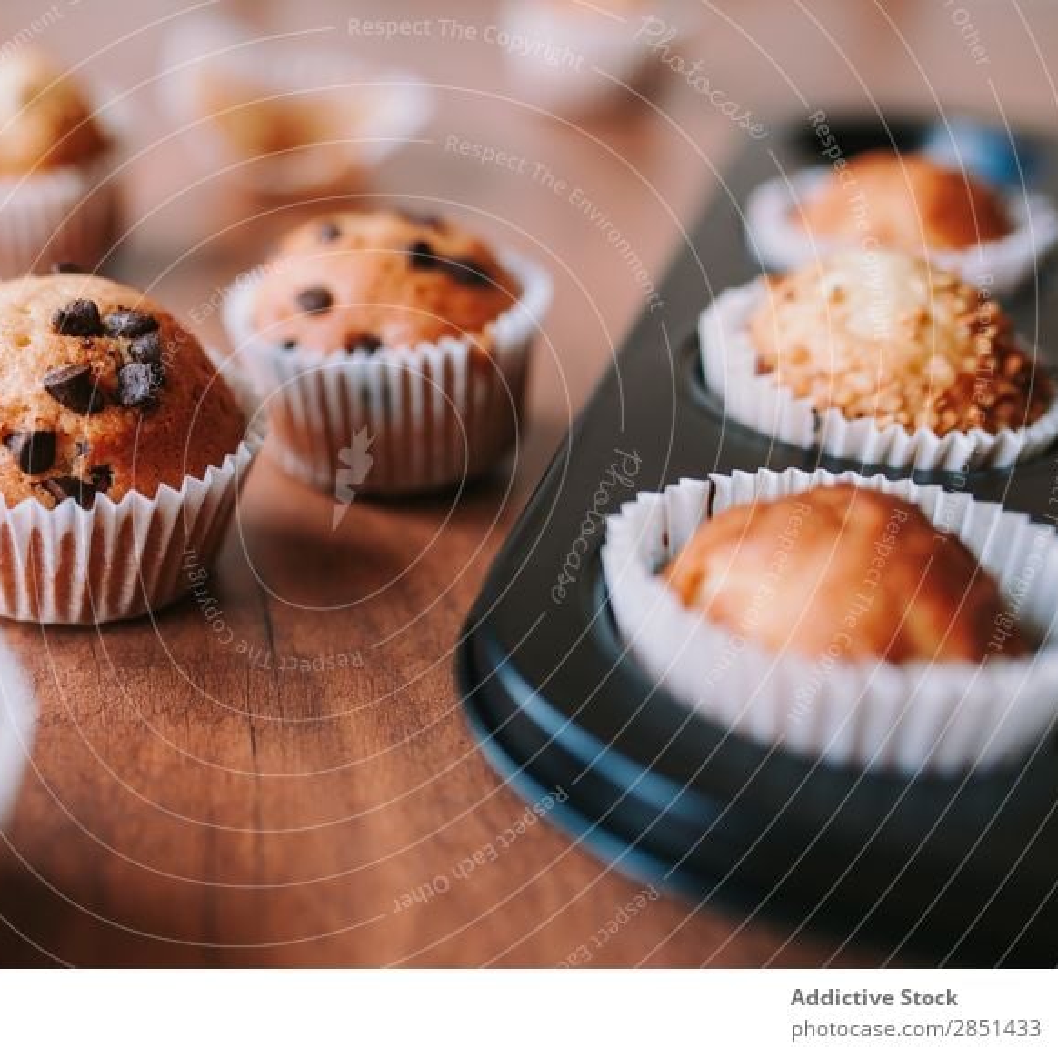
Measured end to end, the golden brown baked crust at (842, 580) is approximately 56mm.
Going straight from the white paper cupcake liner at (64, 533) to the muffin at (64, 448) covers 16mm.
